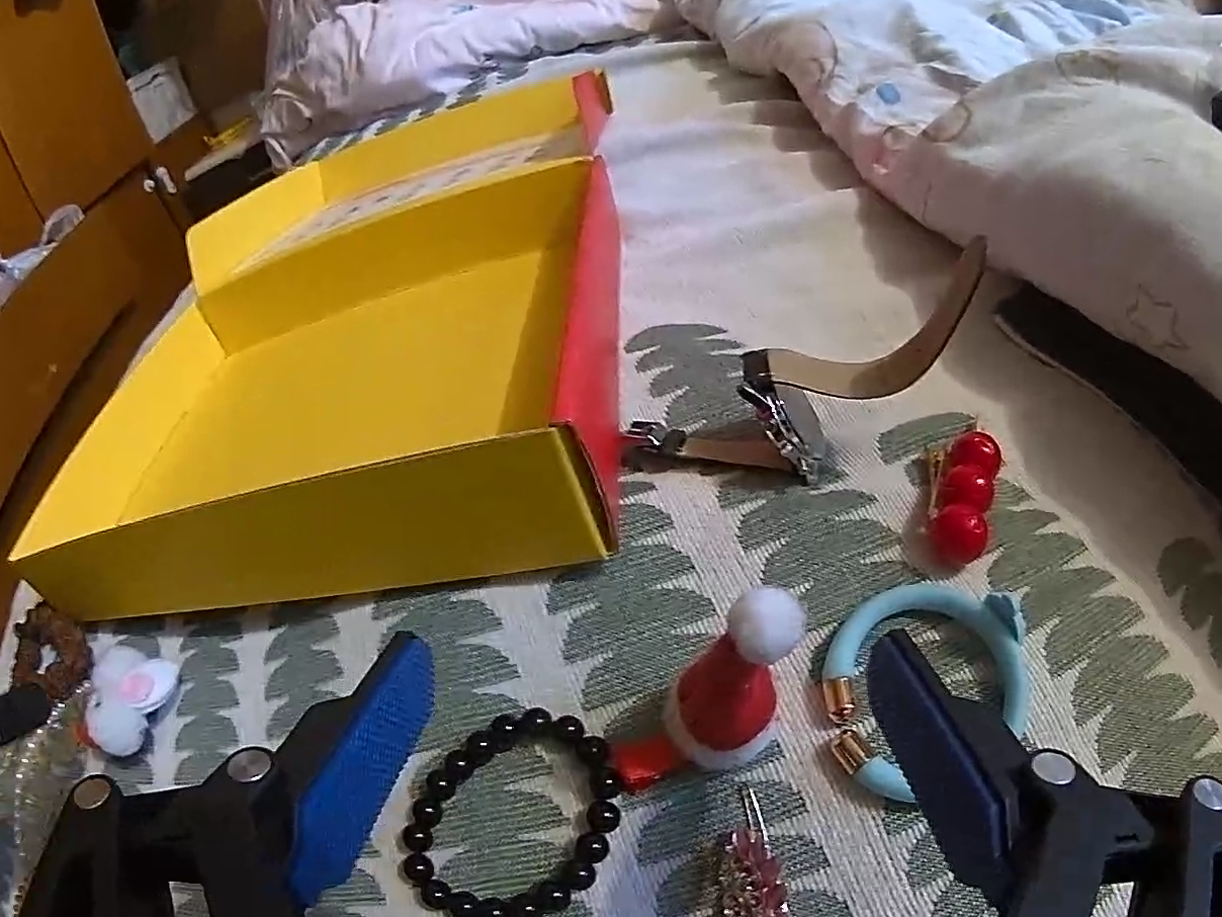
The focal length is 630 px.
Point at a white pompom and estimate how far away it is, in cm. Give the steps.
Position in the image: (765, 619)
Endpoints: (727, 624), (804, 624)
Size in the image = 804 - 727 = 77 px
Actual size ≈ 1.4 cm
Depth = focal length * actual size / size in the image = 630 * 1.4 / 77 = 11.5 cm
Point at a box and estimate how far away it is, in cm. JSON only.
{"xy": [383, 391], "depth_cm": 29.2}
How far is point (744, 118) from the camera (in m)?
0.449
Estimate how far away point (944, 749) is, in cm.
7.5
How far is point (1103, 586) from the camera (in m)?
0.166
